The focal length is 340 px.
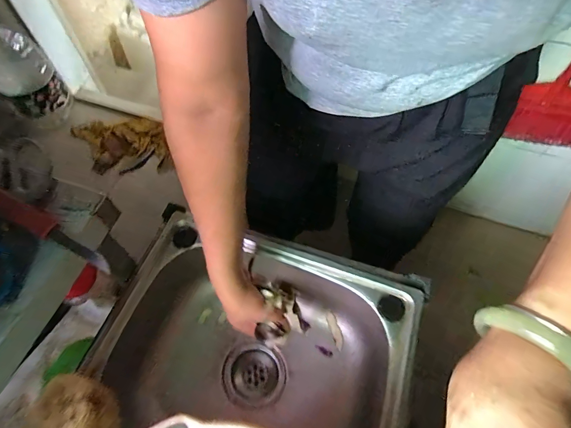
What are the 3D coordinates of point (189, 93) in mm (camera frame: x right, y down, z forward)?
(-93, -116, 321)

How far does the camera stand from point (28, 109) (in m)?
1.381

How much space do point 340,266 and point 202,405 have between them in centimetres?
36.2

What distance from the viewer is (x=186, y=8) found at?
0.242 m

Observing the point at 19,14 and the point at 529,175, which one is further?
the point at 19,14

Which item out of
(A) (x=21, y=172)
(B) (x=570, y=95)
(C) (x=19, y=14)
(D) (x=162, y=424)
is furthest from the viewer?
(C) (x=19, y=14)

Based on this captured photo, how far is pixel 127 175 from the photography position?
139.0 cm

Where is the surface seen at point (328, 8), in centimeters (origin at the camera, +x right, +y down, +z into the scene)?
(2.5, -12.3, 20.4)

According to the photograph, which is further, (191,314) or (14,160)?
(191,314)

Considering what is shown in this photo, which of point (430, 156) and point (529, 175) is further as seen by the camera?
point (529, 175)

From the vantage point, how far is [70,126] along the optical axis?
1.571 m

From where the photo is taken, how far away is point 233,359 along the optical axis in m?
0.613

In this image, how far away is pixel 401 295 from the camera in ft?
1.677

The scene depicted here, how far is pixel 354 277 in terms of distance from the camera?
0.534m

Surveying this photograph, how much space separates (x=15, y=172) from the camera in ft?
1.306

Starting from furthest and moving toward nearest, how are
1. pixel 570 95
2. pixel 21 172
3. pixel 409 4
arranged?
pixel 570 95 > pixel 21 172 > pixel 409 4

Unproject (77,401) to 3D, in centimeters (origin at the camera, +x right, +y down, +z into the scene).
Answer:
(-24.0, 21.7, 38.1)

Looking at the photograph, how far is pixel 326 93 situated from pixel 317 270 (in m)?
0.281

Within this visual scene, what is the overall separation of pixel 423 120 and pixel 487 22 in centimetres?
28.2

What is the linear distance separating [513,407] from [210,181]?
31.0cm

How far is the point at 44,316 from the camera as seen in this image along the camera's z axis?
353mm

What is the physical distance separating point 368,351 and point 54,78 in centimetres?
164.7

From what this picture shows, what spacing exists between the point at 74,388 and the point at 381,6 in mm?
498
